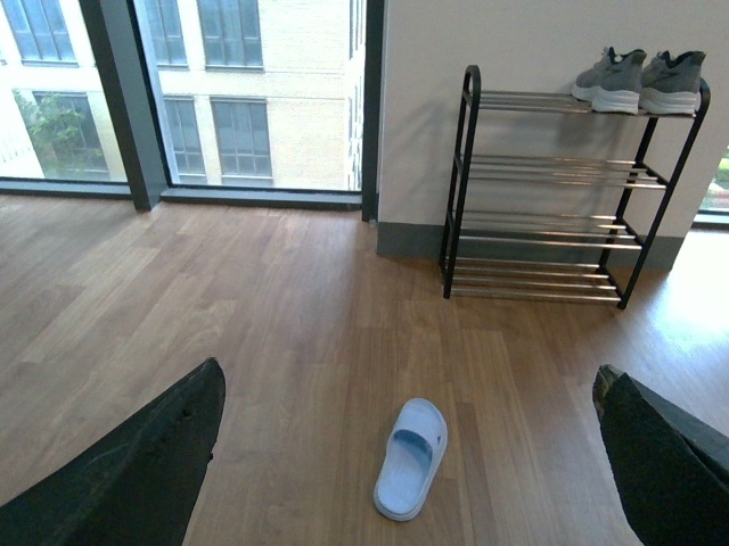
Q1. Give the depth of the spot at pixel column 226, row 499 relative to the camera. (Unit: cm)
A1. 65.8 centimetres

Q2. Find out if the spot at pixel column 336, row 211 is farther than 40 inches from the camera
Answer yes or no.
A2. yes

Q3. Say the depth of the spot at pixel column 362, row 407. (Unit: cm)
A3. 80.0 centimetres

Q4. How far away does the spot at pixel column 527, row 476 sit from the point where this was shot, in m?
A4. 0.691 metres

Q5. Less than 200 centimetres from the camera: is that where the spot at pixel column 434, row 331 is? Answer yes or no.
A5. yes

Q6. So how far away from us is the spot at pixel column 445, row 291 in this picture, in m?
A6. 1.062 metres

